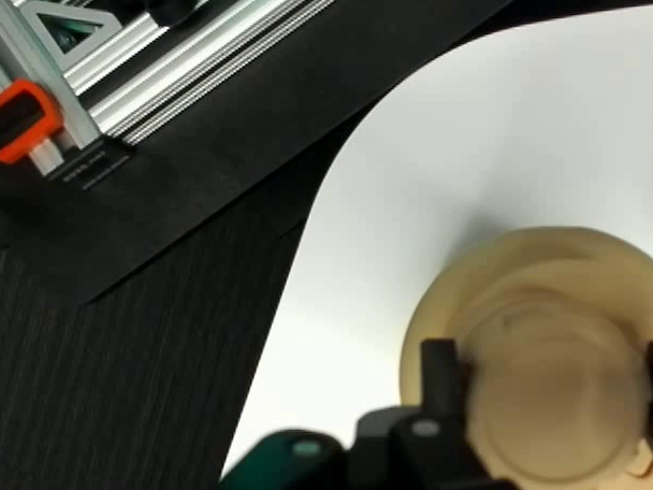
Operator: How much distance separates the camera from point (404, 91)?
Robot: About 42.4 centimetres.
Operator: How much distance separates the camera from point (273, 293)?
Robot: About 118.7 centimetres.
Operator: How much distance separates the camera from point (531, 231)?
Robot: About 21.3 centimetres.
Operator: How much distance separates the camera from point (180, 110)?
Robot: About 43.9 centimetres.
